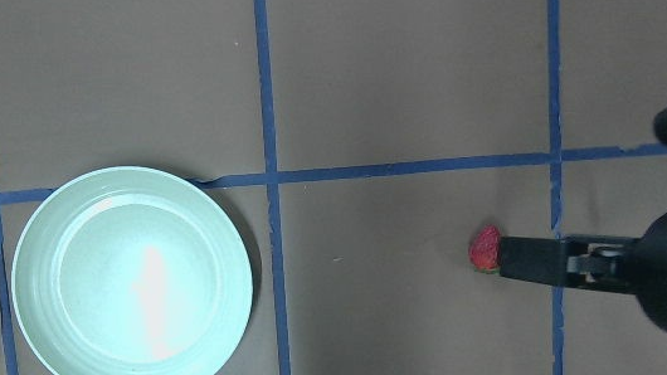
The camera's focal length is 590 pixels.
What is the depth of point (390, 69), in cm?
48.5
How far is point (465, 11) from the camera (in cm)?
47.9
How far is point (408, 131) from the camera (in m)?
0.49
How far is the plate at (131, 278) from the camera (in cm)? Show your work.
Physical span ≈ 19.6 cm
Opposite edges: (11, 277), (250, 289)
Span in pixels = √((250 - 11)² + (289 - 277)²) = 239 px
Distance = focal length · physical span / span in pixels = 590 · 19.6 / 239 = 48.4 cm
